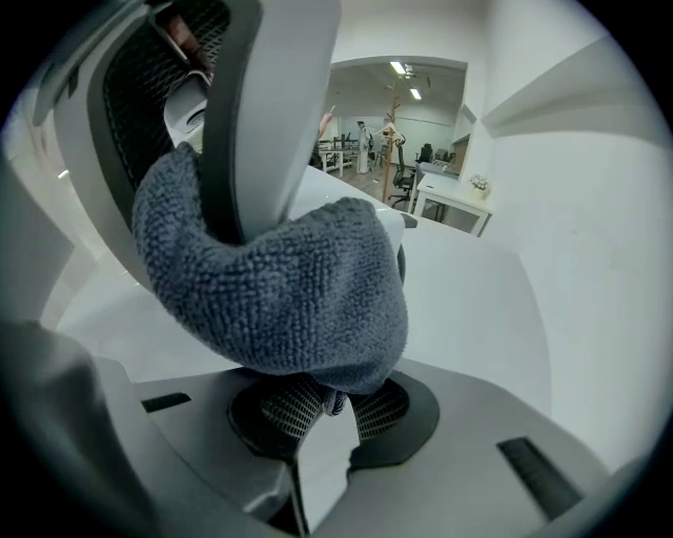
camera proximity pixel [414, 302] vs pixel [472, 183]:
pixel [414, 302]
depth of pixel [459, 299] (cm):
34.4
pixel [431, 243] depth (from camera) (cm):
51.2
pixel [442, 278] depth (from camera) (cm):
39.6
